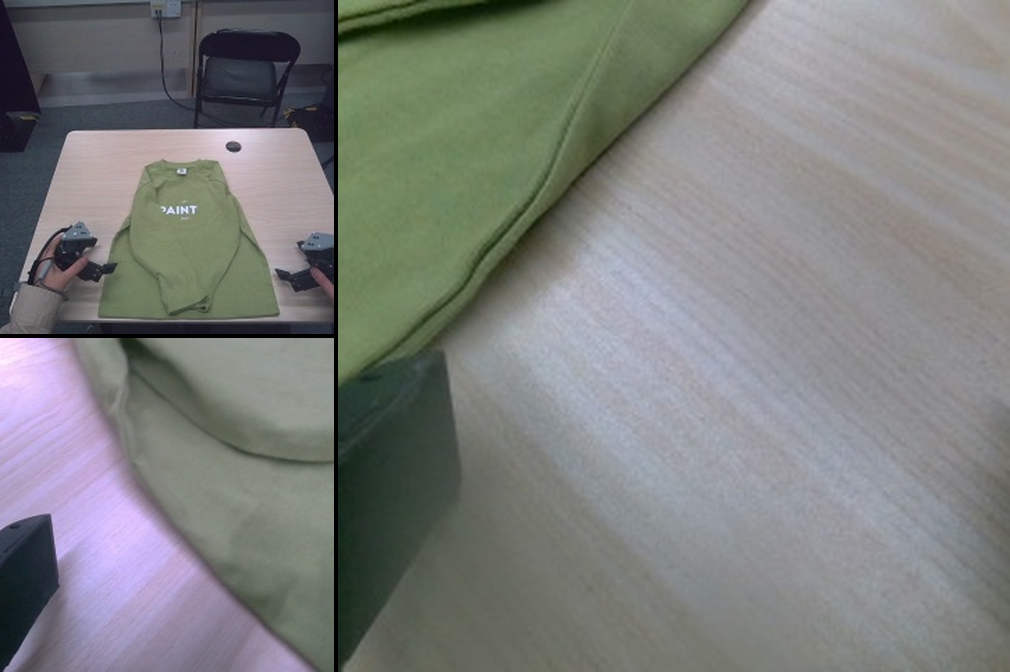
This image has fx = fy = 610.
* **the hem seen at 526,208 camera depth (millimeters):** 119
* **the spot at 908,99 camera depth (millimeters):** 135
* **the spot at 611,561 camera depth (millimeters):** 93
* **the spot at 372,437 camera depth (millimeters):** 66
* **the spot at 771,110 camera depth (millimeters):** 134
